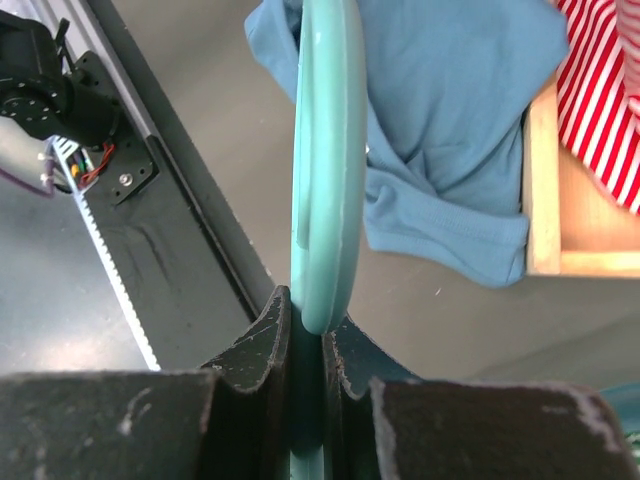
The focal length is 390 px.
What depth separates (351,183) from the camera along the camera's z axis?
0.066 meters

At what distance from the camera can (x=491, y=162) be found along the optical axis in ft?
0.984

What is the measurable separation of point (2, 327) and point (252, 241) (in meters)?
0.369

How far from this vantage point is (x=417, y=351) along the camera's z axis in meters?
0.328

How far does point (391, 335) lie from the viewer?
1.105 ft

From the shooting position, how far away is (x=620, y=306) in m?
0.283

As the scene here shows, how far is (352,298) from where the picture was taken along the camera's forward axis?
0.351 m

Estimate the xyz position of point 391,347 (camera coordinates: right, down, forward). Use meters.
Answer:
(0.061, 0.089, 0.336)

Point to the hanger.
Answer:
[325, 150]

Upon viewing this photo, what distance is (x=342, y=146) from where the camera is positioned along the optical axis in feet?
0.211

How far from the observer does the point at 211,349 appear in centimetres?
38.8

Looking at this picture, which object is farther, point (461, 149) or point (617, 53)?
point (461, 149)

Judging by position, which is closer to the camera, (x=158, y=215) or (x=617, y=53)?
(x=617, y=53)

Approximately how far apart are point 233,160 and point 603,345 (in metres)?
0.359

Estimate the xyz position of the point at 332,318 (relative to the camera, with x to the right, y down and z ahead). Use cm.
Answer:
(0.3, 1.6, 8.6)

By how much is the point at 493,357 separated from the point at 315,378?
0.930ft

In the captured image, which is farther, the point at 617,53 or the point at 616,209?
the point at 616,209

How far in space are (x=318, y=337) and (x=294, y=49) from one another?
1.061ft
